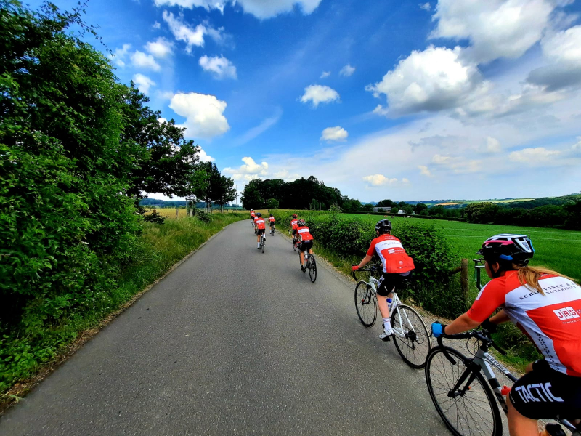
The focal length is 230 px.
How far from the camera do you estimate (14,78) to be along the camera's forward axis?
9.67ft

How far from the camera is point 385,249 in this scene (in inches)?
132

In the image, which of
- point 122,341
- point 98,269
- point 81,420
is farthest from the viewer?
point 98,269

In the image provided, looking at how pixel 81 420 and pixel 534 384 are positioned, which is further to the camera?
pixel 81 420

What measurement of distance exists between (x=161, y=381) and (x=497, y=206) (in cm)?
5541

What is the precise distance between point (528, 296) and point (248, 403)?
2.58 meters

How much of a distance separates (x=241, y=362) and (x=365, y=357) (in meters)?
1.68

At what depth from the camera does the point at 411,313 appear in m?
3.04

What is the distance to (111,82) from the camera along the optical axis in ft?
15.6

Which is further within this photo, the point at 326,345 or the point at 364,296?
the point at 364,296

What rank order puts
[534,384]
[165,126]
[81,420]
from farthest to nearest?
[165,126] → [81,420] → [534,384]

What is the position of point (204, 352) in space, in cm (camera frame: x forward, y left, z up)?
(325, 121, -190)

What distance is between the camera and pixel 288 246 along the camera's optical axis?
13.0m

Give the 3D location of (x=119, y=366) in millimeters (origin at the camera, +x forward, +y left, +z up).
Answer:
(2975, 2210, -1919)

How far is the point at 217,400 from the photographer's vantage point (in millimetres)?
2414

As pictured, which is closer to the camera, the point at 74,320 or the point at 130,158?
the point at 74,320

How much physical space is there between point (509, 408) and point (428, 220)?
17.2 ft

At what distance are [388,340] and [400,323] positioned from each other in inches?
24.3

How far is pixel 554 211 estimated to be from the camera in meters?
31.2

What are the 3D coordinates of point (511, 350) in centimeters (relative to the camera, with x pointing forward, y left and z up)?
(330, -317, -190)

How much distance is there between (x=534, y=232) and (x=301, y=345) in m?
34.5

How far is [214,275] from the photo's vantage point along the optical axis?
23.4 ft

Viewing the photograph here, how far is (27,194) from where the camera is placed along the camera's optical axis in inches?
112
